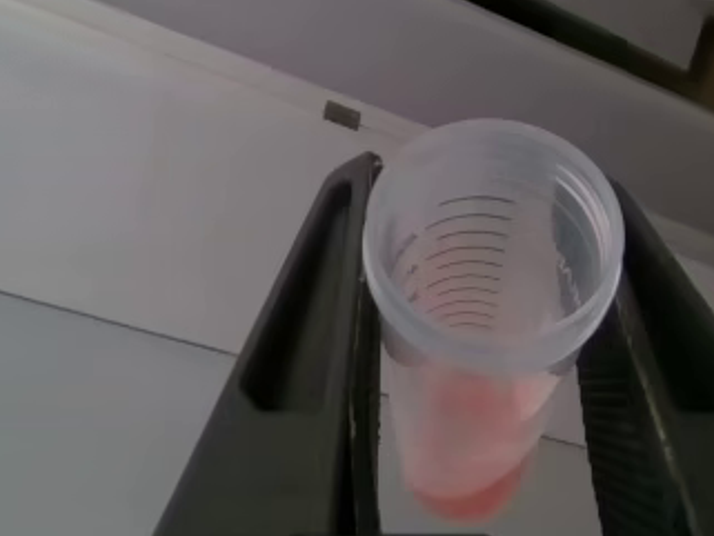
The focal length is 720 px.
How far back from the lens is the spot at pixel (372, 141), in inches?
roughly 33.2 in

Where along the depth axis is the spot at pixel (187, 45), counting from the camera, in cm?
roughly 79.9 cm

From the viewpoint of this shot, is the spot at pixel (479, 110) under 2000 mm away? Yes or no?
yes

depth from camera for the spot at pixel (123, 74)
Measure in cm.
roughly 79.8 cm

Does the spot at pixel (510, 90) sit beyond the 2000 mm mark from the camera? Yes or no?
no

